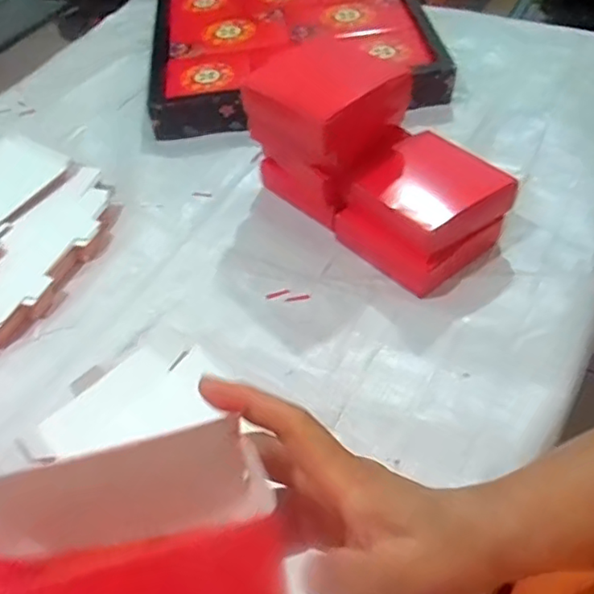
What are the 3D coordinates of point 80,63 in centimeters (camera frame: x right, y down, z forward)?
(-38.4, -41.4, 104.1)

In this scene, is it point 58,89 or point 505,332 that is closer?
point 505,332

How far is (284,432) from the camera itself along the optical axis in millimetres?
282

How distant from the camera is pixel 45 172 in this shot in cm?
75.1

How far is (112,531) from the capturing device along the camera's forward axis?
265 mm

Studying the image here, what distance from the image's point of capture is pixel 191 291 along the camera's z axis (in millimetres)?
663

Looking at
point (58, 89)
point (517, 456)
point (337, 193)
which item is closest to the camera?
point (517, 456)

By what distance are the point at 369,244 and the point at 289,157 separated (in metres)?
0.137

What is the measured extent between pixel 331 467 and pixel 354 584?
0.167 feet

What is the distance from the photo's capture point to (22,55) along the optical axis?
218.2 cm

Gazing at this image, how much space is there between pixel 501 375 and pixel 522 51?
0.559 m

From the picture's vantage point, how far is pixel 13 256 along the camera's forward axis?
0.679 meters

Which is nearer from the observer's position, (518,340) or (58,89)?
(518,340)

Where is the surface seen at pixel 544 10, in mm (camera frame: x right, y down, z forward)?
(762, -888, 1938)

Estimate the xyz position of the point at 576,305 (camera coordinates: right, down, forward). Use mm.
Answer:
(274, 9, 618)

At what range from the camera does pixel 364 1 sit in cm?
97.4

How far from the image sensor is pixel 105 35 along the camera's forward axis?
1047mm

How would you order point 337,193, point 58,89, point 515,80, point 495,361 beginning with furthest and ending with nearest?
point 58,89, point 515,80, point 337,193, point 495,361

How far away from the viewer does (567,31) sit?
934 mm

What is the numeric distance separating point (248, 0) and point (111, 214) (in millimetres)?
507

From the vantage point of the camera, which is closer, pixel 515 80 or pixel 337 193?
pixel 337 193

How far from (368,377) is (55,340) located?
13.08 inches

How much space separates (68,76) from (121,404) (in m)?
0.718
